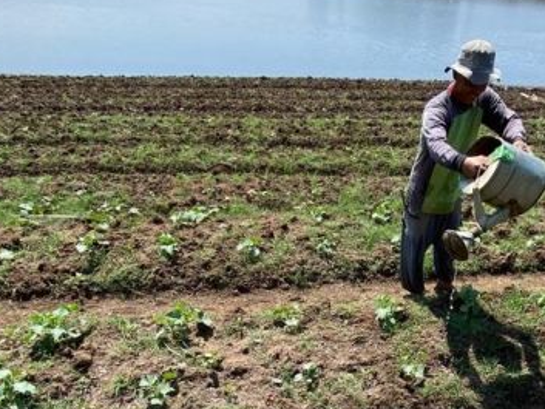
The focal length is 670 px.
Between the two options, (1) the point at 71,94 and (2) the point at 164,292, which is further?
(1) the point at 71,94

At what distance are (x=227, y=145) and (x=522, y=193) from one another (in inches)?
414

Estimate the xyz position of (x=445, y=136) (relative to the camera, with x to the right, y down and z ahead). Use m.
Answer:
(1.46, -0.57, 5.48)

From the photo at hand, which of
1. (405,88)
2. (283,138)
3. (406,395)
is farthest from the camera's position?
(405,88)

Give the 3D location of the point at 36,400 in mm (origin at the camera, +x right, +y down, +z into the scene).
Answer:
(-1888, 1587, 5824)

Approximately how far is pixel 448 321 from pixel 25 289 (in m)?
4.83

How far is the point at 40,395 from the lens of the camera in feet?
19.2

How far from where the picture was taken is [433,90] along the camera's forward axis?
23.9 metres

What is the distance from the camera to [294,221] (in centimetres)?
1000

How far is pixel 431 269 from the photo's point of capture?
8.56m

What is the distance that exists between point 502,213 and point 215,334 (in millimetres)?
3078

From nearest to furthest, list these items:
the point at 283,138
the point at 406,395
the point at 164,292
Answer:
the point at 406,395 → the point at 164,292 → the point at 283,138

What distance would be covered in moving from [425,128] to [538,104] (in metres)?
18.5

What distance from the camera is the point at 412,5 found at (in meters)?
71.0

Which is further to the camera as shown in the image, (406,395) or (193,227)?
(193,227)

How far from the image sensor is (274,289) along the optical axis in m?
8.38

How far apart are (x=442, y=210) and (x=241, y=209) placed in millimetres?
5419

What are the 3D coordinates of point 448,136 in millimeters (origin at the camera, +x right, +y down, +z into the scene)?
(1585, -611, 5840)

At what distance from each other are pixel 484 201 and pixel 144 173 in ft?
29.9

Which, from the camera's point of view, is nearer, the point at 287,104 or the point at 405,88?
the point at 287,104

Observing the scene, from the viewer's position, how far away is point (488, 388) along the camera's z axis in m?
5.93

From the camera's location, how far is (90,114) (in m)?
17.6

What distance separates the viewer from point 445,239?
6.16m
